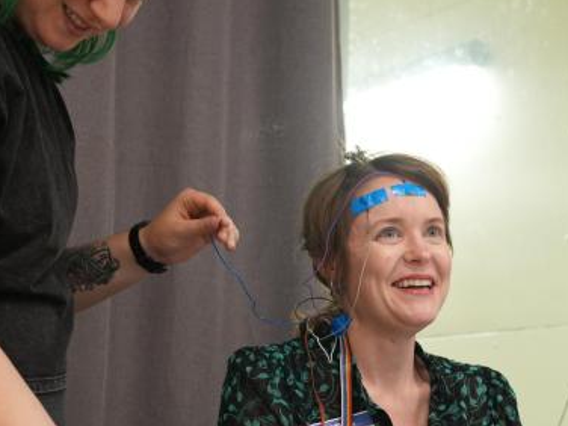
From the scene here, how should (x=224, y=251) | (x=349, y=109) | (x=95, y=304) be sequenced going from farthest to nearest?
1. (x=349, y=109)
2. (x=224, y=251)
3. (x=95, y=304)

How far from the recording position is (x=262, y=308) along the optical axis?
6.92ft

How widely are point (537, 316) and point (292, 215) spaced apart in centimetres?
116

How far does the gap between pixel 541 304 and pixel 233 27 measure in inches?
55.1

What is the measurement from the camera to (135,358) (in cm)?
193

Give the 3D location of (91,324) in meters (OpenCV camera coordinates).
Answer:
(-0.35, 0.20, 1.81)

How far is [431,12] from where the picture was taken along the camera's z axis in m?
2.87

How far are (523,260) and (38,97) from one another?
6.96 ft

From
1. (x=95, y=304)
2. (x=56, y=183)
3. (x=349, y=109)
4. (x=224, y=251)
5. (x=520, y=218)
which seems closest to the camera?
(x=56, y=183)

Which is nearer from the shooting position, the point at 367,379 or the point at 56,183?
the point at 56,183

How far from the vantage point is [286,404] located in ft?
5.54

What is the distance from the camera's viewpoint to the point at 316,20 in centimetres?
225

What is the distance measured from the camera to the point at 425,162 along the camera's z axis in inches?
77.1

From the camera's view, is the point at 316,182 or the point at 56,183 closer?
the point at 56,183

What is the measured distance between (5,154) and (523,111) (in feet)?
7.63

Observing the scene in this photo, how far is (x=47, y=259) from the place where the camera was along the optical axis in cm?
113

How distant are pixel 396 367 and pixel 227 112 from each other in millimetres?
682

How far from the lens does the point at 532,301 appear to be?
118 inches

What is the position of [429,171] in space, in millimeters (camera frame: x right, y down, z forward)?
(292, -83, 1951)

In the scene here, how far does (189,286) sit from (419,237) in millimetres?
488

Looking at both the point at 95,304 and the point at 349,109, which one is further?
the point at 349,109

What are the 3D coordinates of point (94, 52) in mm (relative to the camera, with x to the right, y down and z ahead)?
(-259, -220, 1361)

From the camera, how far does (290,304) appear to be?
6.99 ft
